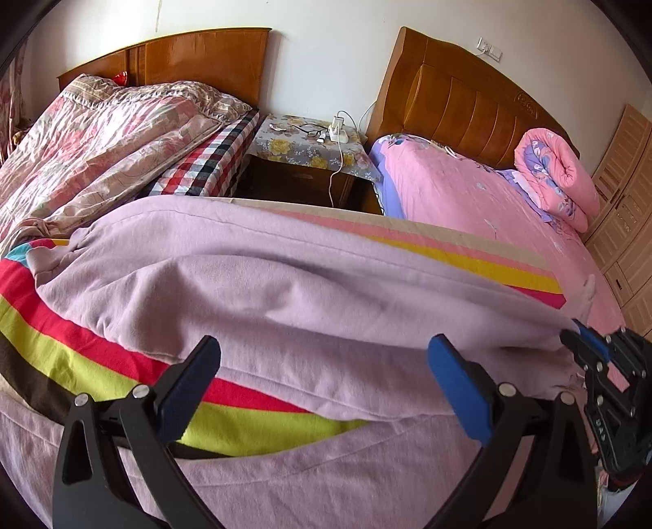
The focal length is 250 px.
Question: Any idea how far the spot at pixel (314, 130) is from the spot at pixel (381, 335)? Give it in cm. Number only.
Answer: 111.1

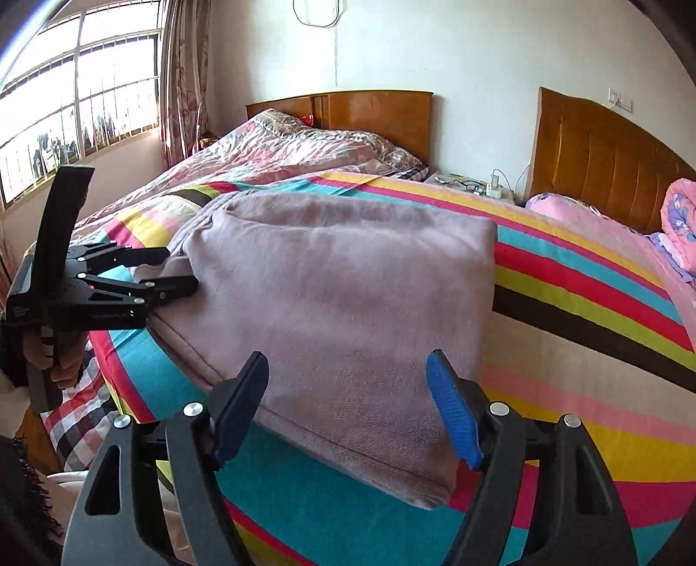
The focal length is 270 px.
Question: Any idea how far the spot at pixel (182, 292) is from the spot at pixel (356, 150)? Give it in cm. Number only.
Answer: 129.5

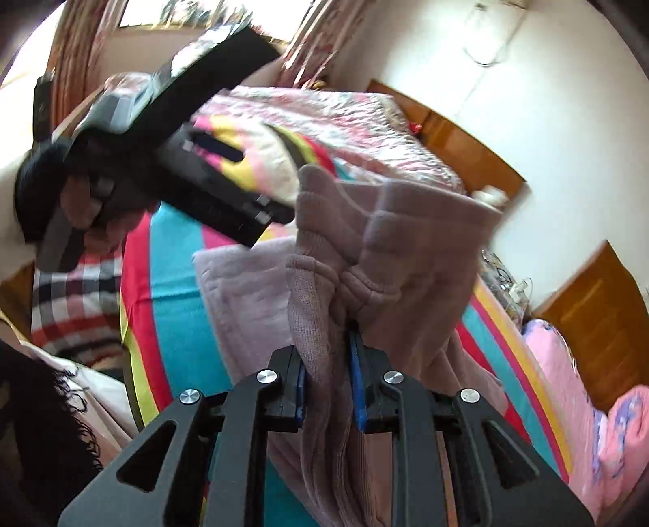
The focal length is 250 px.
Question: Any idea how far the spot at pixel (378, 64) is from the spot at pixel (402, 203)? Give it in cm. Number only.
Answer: 240.7

